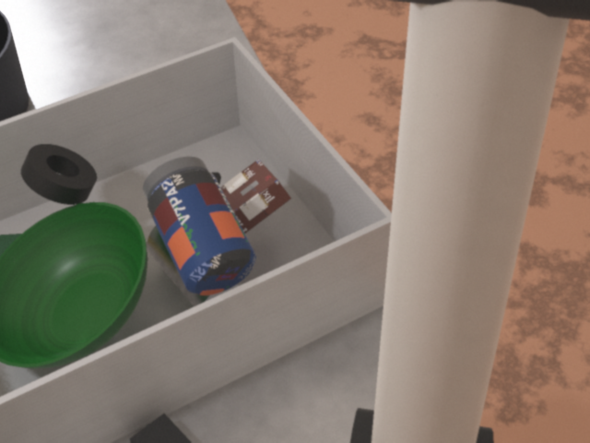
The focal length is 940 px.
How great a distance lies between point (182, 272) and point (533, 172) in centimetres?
43.2

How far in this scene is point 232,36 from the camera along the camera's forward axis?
1187 millimetres

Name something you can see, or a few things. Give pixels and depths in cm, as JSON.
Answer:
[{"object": "jar", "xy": [198, 226], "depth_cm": 78.7}, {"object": "box", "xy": [254, 195], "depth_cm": 86.0}, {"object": "bowl", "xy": [63, 287], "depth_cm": 88.4}]

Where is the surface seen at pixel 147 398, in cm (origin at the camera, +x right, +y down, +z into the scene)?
(-12.4, 14.8, 79.7)

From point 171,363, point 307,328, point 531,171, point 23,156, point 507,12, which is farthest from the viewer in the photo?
point 23,156

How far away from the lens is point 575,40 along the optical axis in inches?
103.59

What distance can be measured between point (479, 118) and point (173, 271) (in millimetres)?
544

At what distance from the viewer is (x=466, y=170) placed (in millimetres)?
393

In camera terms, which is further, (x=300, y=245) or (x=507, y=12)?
(x=300, y=245)

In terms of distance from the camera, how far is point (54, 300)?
87.8 centimetres

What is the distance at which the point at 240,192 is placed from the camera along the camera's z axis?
0.89 m

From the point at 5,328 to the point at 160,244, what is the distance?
0.513 feet

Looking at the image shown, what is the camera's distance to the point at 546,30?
352 mm

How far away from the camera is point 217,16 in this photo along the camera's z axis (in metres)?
1.22

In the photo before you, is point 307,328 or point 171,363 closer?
point 171,363

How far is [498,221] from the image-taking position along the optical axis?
416 millimetres

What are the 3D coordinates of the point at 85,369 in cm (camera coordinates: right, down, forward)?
(-16.0, 11.3, 72.7)

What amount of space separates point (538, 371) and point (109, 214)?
1276 millimetres
